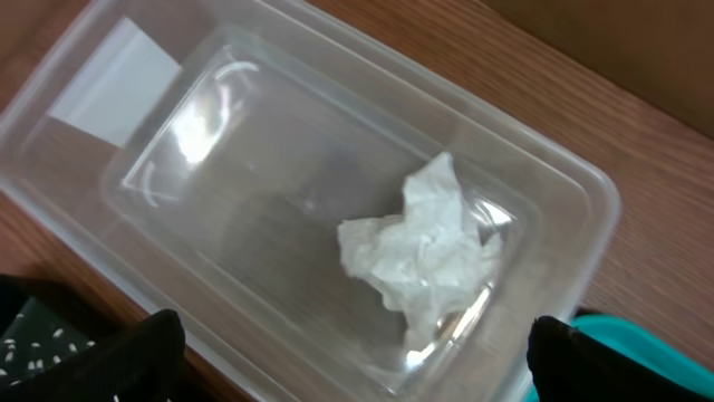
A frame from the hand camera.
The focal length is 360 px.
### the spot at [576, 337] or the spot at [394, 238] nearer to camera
The spot at [576, 337]

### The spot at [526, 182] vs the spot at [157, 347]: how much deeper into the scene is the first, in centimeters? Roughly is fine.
18 cm

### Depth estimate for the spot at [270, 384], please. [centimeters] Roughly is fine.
27 cm

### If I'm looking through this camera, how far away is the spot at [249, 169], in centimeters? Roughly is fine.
30 cm

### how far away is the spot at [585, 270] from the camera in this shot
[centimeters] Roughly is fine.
17 cm

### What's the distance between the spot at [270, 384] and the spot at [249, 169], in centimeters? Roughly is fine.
17 cm

